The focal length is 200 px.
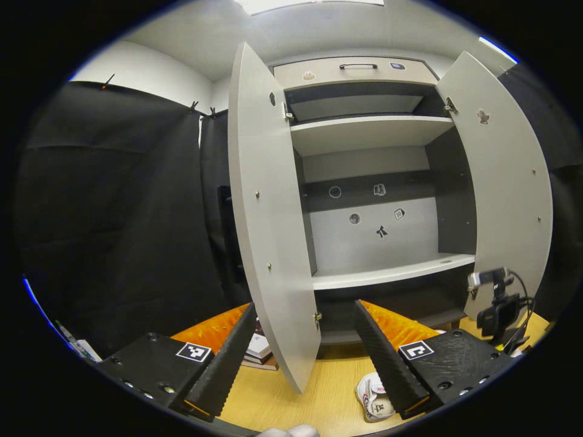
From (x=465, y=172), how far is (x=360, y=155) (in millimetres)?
393

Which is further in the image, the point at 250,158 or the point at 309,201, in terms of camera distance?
the point at 309,201

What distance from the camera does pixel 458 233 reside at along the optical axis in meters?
0.45

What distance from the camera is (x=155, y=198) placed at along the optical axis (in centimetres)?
75.0

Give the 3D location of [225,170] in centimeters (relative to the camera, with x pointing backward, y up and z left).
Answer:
(-104.0, 30.8, 38.1)

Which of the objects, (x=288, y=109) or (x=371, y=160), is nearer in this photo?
(x=288, y=109)

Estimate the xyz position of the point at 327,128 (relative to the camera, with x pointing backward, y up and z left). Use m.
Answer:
(-0.452, 0.269, -0.090)

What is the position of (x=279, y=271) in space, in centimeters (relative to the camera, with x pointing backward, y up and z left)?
(-26.8, -8.6, 1.8)

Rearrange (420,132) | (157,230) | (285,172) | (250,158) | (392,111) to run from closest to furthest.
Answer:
(250,158)
(285,172)
(420,132)
(392,111)
(157,230)

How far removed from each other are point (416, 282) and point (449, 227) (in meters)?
0.28

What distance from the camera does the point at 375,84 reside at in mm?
415

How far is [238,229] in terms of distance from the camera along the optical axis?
20.5 centimetres

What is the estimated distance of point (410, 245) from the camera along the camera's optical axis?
638 millimetres

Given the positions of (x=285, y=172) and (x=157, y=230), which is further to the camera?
(x=157, y=230)

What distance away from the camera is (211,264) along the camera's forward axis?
96.0 centimetres

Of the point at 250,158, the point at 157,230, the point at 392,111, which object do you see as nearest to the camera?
the point at 250,158

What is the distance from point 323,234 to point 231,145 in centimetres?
57.4

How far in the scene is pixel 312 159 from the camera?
2.320 ft

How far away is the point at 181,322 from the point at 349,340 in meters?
0.79

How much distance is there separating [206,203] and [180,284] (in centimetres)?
52.4

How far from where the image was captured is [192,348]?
68 mm

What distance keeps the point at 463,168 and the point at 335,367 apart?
77.4cm

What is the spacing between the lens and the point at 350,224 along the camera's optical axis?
2.272ft
